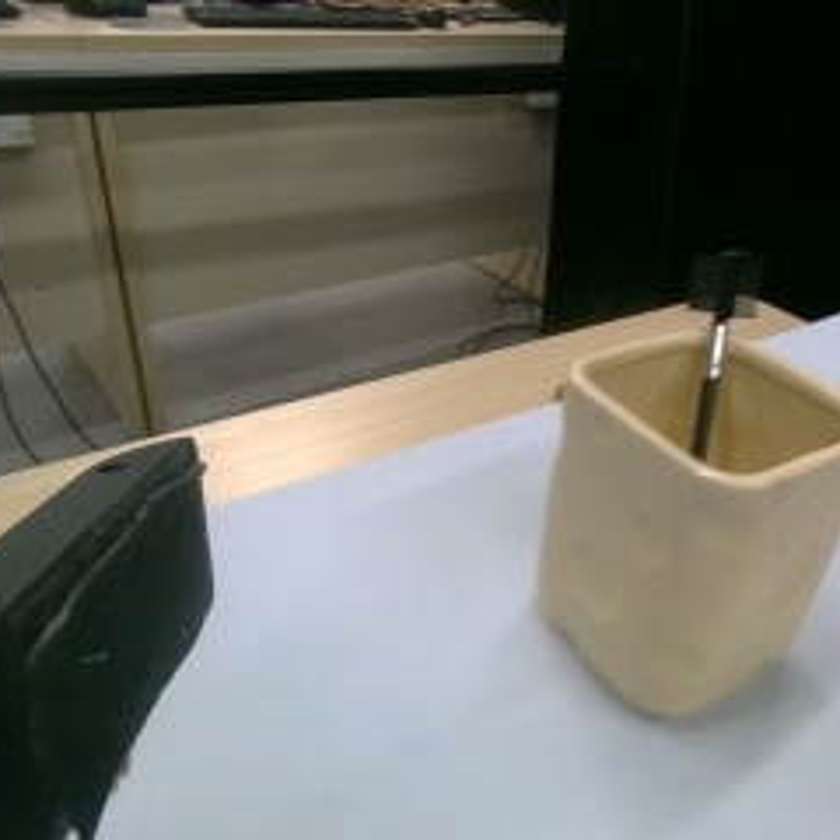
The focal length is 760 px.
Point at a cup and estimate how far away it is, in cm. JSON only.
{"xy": [687, 544], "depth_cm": 22.0}
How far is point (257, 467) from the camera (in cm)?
40.6
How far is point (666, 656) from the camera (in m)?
0.244
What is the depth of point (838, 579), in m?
0.336
